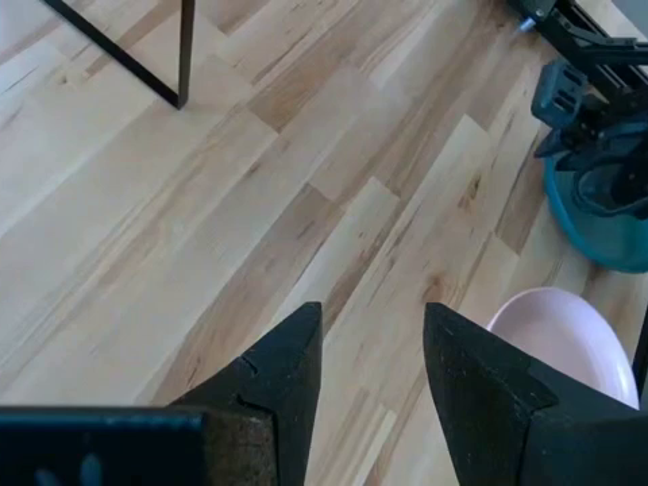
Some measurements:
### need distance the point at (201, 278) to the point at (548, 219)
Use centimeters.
38.1

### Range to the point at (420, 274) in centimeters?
40.3

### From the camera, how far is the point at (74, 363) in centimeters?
28.8

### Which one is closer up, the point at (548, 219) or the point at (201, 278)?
point at (201, 278)

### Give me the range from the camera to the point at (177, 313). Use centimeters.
31.9

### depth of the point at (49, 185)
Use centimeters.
31.2

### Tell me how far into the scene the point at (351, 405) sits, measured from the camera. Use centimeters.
34.6

